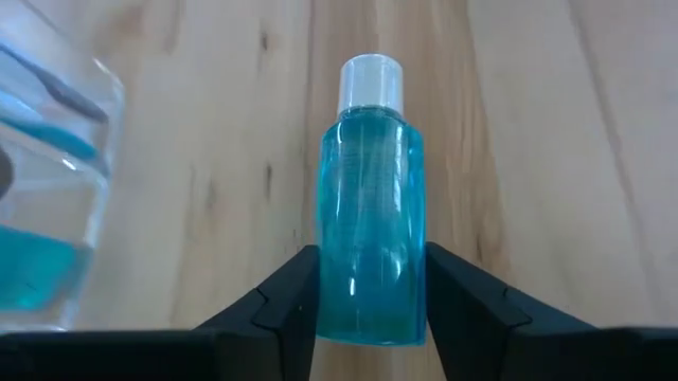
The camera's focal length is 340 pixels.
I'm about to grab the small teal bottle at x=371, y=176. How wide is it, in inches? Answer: 1.3in.
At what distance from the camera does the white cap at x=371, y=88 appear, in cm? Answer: 11.4cm.
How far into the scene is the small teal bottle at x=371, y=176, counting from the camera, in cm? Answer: 10.2cm.
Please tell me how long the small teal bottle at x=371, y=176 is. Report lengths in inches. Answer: 3.7in.
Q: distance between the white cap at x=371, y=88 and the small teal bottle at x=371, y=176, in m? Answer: 0.032m.
